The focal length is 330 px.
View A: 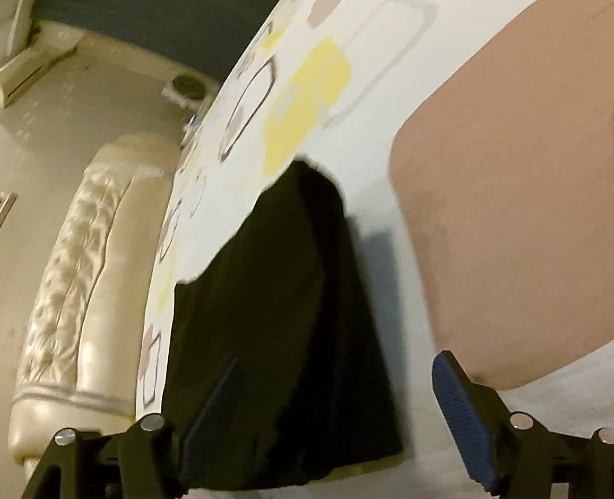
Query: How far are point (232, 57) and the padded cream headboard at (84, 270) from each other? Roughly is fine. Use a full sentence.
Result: The real-world distance between point (232, 57) and the padded cream headboard at (84, 270) is approximately 236 cm.
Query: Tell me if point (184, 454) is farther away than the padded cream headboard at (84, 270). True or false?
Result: False
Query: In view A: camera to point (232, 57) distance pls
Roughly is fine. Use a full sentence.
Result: In camera coordinates, point (232, 57) has a depth of 266 cm.
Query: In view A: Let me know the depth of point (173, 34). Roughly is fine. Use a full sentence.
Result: The camera sees point (173, 34) at a depth of 239 cm.
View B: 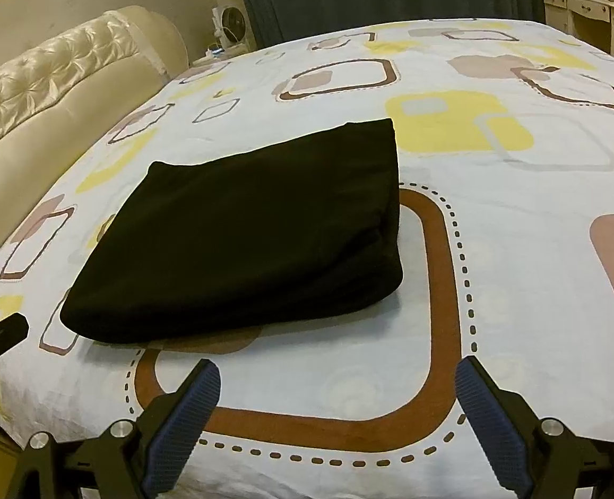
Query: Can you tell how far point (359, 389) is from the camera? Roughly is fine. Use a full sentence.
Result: As far as I can tell, point (359, 389) is 18 cm from the camera.
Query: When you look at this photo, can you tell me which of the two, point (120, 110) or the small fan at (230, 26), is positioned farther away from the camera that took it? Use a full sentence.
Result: As for point (120, 110) and the small fan at (230, 26), the farther away is the small fan at (230, 26).
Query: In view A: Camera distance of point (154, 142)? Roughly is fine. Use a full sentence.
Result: Point (154, 142) has a depth from the camera of 191 cm.
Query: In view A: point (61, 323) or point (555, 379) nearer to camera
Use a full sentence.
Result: Of point (555, 379) and point (61, 323), the one nearer the lens is point (555, 379).
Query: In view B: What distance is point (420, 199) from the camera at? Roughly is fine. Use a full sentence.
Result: Point (420, 199) sits 28 cm from the camera.
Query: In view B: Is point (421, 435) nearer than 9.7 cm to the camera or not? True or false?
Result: False
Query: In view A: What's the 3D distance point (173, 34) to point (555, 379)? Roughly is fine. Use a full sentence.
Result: Point (173, 34) and point (555, 379) are 338 cm apart.
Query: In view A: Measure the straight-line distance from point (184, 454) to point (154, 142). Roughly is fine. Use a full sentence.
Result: Point (184, 454) and point (154, 142) are 222 cm apart.
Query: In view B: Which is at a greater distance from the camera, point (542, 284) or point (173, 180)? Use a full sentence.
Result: Between point (542, 284) and point (173, 180), the one lying at greater depth is point (173, 180).
